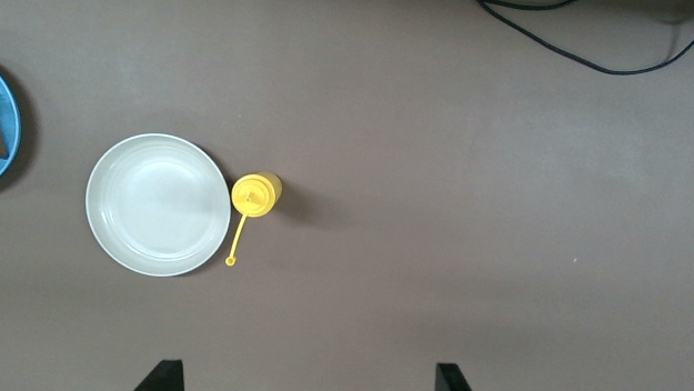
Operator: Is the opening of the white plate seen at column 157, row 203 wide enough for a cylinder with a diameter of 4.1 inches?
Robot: Yes
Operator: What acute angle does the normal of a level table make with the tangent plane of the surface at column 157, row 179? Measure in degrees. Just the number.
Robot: 89
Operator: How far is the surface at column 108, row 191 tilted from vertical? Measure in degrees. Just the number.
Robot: 66
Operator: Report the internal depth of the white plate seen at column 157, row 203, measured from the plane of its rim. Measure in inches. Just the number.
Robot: 0.8
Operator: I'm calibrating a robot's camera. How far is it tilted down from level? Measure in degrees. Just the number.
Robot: 85
